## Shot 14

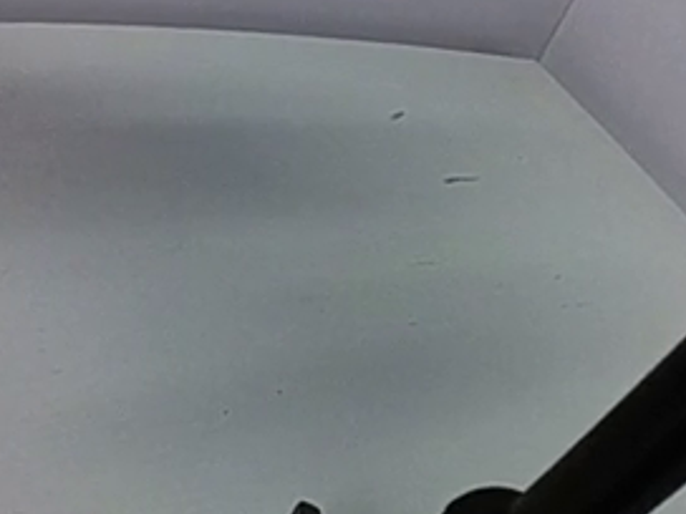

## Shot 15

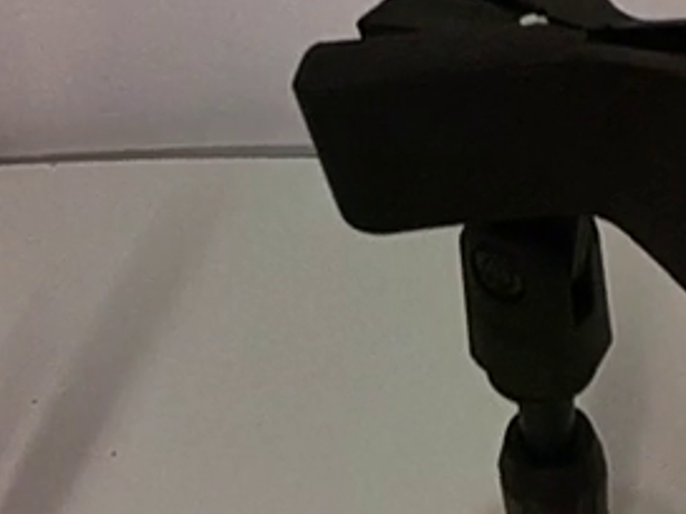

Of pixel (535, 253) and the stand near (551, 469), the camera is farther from the stand near (551, 469).
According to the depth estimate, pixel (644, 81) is 9 cm from the camera.
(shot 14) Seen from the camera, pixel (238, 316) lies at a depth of 35 cm.
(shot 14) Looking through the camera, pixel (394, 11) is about 60 cm away.
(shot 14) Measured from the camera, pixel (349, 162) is 47 cm away.
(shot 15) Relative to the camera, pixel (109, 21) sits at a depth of 54 cm.
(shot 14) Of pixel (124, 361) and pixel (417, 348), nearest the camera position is pixel (124, 361).
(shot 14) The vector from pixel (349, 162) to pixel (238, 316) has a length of 15 cm.
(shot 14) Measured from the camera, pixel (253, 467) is 30 cm away.
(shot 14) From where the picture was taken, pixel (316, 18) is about 58 cm away.
